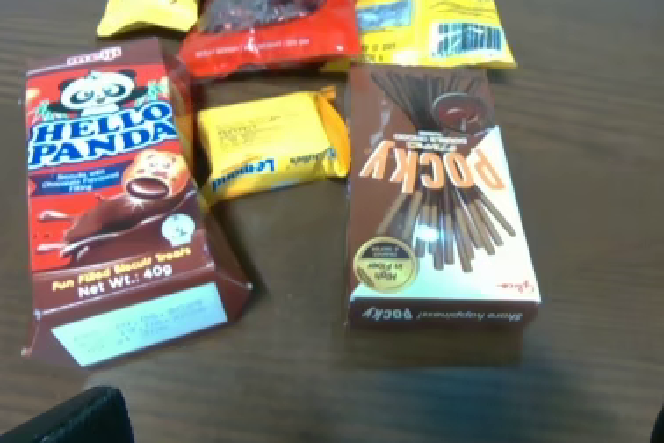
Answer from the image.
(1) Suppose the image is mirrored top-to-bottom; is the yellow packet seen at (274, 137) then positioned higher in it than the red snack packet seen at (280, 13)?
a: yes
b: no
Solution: a: yes
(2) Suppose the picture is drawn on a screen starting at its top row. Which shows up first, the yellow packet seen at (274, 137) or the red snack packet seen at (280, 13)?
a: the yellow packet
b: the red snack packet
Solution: b: the red snack packet
